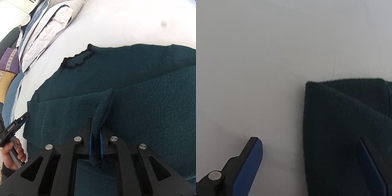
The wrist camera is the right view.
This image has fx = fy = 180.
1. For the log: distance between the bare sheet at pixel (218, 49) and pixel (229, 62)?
22mm
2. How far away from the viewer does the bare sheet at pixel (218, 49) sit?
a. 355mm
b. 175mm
b
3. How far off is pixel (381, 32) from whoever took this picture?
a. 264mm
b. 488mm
a
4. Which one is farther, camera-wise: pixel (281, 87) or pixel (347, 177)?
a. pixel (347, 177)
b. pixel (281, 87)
b
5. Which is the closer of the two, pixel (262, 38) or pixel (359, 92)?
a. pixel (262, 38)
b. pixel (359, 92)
b
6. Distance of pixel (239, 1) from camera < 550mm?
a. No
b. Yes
b
